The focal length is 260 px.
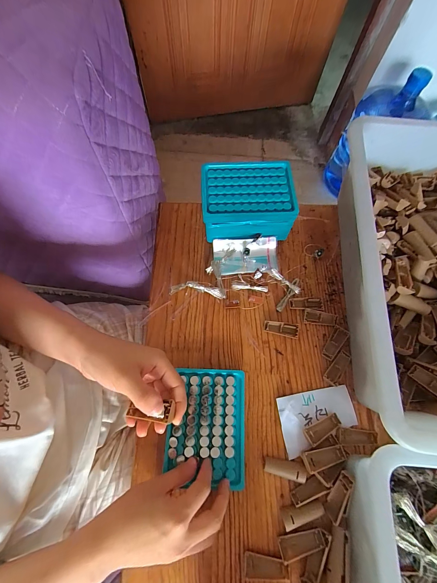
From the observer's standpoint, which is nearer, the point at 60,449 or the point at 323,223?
the point at 60,449

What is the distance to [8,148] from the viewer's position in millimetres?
239

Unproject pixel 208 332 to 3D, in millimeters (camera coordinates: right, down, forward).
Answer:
(-15, 60, 378)

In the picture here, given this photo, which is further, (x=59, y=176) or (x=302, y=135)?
(x=302, y=135)

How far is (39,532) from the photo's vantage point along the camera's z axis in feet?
0.955

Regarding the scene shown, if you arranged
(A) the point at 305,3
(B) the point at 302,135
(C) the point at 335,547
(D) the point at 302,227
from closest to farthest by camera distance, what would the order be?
(C) the point at 335,547 < (D) the point at 302,227 < (A) the point at 305,3 < (B) the point at 302,135

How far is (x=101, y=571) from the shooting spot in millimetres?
227

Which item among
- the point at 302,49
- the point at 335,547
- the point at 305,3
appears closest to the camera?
the point at 335,547

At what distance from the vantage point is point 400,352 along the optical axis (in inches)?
12.50

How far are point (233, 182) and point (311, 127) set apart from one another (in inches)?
42.20

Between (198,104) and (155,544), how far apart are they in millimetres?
1425

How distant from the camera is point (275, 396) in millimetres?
349

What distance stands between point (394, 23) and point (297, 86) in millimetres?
433

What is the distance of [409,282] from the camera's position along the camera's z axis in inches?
12.33

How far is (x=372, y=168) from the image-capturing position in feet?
1.314

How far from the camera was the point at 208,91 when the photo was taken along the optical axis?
1.130 meters

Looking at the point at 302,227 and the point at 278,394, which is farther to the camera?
the point at 302,227

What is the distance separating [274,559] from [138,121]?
567 millimetres

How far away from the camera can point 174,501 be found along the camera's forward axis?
0.250m

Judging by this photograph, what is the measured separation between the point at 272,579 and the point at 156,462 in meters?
0.172

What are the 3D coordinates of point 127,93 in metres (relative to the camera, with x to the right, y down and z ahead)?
(-0.113, -0.246, 0.321)

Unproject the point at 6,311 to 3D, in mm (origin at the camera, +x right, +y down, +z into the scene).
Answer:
(-227, 21, 276)

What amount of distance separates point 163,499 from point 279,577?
0.529 ft
